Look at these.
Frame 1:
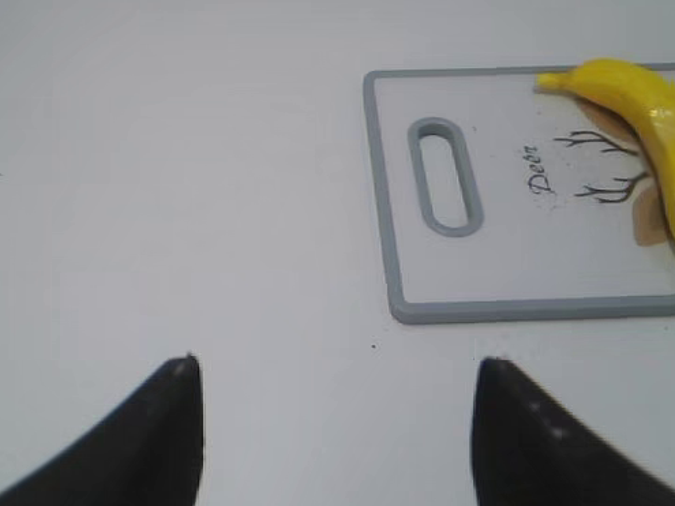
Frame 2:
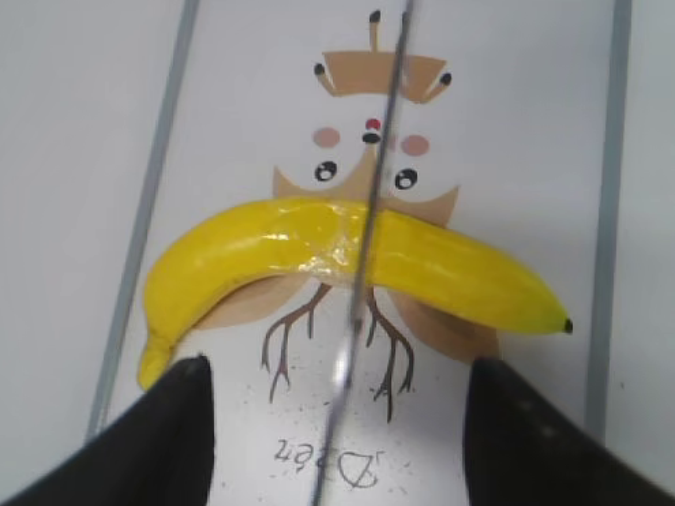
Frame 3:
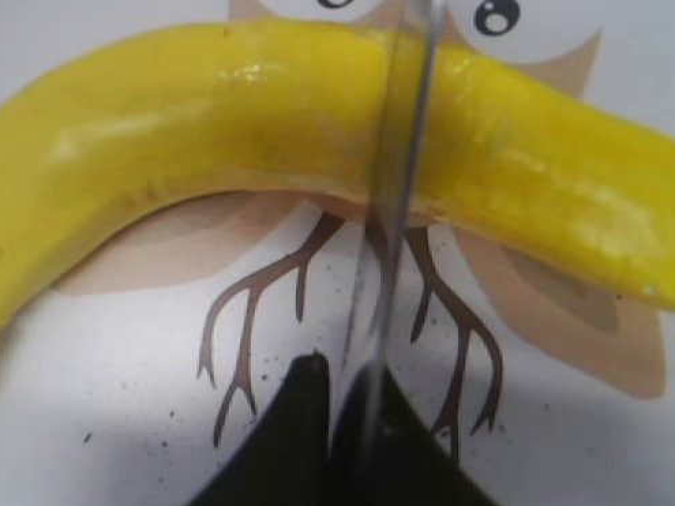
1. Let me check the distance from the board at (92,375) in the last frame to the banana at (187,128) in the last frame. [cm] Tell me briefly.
Close to 6.2 centimeters.
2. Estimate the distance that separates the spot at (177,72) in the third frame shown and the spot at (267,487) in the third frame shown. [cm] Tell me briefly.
Best guess: 7.1 centimeters.
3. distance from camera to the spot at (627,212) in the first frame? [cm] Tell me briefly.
About 44.2 centimeters.
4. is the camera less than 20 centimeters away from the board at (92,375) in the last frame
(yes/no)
Yes
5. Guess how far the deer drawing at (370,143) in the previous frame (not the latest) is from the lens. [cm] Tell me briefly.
I'd say 33.2 centimeters.
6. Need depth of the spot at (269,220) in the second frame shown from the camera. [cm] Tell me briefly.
I'd say 29.3 centimeters.
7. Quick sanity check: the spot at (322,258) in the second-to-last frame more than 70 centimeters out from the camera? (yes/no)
No
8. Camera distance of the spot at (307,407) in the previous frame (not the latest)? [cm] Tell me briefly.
I'd say 30.8 centimeters.
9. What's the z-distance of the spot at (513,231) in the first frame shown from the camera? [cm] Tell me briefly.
It's roughly 43.1 centimeters from the lens.
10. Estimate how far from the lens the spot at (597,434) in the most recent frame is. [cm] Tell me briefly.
Estimated at 14.9 centimeters.
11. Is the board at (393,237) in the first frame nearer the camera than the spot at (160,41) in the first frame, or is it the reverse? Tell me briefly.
I'd say the board at (393,237) in the first frame.
